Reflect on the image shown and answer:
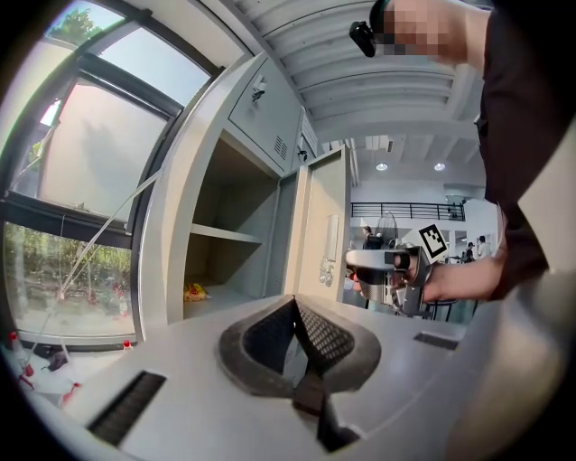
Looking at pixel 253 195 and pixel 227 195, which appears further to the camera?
pixel 227 195

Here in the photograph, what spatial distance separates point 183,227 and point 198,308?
22.0 cm

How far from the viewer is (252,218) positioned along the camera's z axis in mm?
508

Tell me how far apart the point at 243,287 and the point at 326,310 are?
47.2cm

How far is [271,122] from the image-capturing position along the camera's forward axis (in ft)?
1.232

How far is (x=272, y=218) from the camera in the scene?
18.09 inches

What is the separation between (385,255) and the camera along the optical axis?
185 mm

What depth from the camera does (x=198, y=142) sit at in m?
0.216

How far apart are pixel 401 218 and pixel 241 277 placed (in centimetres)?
676.8

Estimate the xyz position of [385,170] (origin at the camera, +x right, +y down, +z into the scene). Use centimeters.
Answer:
(431.0, -265.9, 497.0)

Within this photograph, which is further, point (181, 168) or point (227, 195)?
point (227, 195)

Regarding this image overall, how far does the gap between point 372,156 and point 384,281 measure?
613.9 centimetres

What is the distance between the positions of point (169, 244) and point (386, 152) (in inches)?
246.81

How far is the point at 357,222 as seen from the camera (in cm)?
587.3

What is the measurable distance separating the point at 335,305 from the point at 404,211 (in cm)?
698.9

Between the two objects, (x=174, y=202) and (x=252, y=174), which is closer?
(x=174, y=202)

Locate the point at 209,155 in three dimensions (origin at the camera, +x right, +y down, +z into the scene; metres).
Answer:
(-0.154, -0.146, 0.226)

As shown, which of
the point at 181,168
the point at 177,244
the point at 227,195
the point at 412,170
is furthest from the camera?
the point at 412,170

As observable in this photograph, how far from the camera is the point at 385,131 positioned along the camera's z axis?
1.218 m

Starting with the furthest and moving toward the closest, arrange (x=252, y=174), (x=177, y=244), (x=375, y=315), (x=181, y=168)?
(x=252, y=174)
(x=181, y=168)
(x=177, y=244)
(x=375, y=315)

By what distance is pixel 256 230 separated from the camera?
1.598 feet

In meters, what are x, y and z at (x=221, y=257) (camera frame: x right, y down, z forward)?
(-0.292, 0.118, 0.565)

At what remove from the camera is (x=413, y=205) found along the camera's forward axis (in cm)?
465.1
